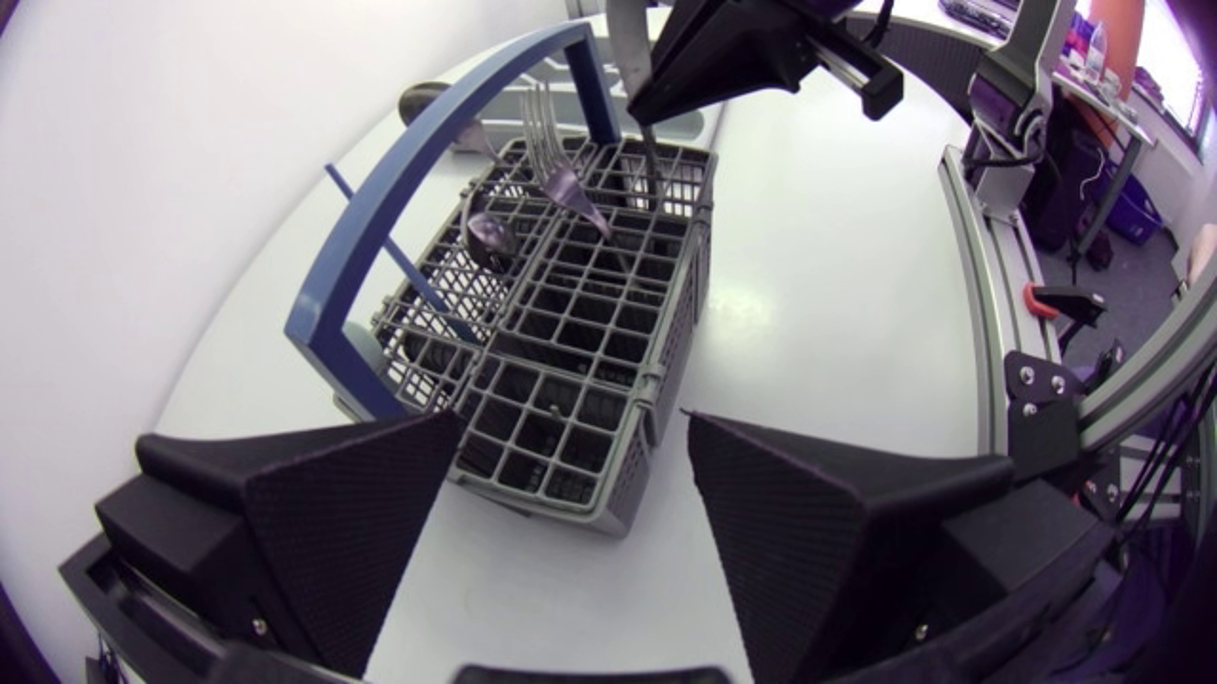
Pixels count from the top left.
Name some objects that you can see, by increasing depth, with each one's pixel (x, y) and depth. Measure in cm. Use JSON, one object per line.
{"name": "gray plastic cutlery basket", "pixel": [563, 367], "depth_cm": 19.5}
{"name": "metal fork", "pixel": [556, 175], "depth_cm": 19.8}
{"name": "metal spoon", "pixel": [487, 240], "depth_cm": 19.8}
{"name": "metal spoon", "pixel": [415, 99], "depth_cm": 23.2}

